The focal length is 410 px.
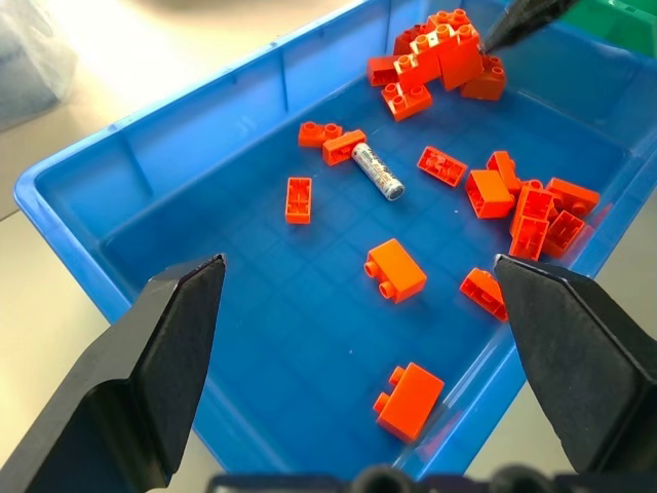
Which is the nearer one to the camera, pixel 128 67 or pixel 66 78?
pixel 66 78

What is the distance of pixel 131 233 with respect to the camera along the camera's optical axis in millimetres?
243

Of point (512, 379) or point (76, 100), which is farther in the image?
point (76, 100)

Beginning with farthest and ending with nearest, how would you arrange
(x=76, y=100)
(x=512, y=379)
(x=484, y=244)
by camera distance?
(x=76, y=100) → (x=484, y=244) → (x=512, y=379)

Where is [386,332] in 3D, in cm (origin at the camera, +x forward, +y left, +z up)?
(21.3, -3.0, -4.4)

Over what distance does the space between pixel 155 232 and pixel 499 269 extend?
206 millimetres

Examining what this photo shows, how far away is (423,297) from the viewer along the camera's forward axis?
0.224 metres

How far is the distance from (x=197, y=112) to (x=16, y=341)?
15.7cm

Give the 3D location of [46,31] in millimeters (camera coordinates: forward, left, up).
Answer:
(249, 175, 135)

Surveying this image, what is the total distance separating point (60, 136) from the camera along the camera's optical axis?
291 millimetres

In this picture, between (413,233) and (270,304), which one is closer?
(270,304)

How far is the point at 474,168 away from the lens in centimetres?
27.7

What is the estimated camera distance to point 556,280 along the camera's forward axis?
0.077 metres

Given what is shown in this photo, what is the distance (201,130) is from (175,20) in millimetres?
208

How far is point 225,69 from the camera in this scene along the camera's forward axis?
242 mm

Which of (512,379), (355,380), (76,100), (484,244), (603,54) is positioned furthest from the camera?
(76,100)

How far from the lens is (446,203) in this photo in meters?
0.259

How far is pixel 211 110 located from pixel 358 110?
0.114 metres

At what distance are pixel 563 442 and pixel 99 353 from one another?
0.264 ft

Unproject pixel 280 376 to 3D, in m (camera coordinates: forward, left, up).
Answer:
(0.201, 0.024, -0.064)

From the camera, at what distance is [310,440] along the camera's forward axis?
185 mm

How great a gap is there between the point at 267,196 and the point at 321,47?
0.115 meters

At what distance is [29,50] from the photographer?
0.886 ft
